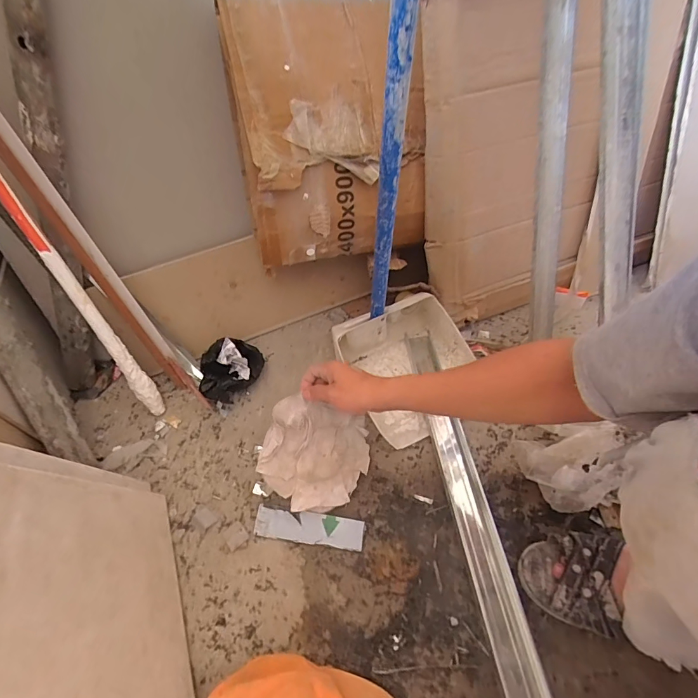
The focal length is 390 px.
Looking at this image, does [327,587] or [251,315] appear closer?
[327,587]

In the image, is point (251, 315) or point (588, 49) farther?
point (251, 315)

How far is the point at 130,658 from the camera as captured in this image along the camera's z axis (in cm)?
42.2

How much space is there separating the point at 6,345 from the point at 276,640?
56.0 centimetres

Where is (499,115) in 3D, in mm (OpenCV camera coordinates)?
(229, -356, 601)

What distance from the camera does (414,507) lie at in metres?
0.589

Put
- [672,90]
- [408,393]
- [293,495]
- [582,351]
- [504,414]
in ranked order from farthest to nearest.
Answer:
[672,90], [293,495], [408,393], [504,414], [582,351]

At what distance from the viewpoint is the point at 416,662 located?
470 mm

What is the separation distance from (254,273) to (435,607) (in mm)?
644

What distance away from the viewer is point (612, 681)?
44.7 centimetres

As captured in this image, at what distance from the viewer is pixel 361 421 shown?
0.638 m

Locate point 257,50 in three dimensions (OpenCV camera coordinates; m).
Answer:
(-0.136, -0.446, 0.588)

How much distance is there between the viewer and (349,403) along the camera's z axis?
0.501m

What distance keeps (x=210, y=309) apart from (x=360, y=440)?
1.292ft

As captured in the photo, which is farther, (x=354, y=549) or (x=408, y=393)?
(x=354, y=549)

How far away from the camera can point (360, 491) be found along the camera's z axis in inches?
24.13

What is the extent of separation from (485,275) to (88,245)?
2.192 feet

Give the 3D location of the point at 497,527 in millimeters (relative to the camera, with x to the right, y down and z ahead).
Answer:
(209, 251, 554)

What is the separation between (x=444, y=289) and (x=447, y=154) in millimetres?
225

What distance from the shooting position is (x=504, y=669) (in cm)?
44.1

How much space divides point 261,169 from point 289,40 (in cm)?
21.5

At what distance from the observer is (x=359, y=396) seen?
19.40 inches

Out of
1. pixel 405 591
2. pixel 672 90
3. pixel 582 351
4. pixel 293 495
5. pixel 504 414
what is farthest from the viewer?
pixel 672 90
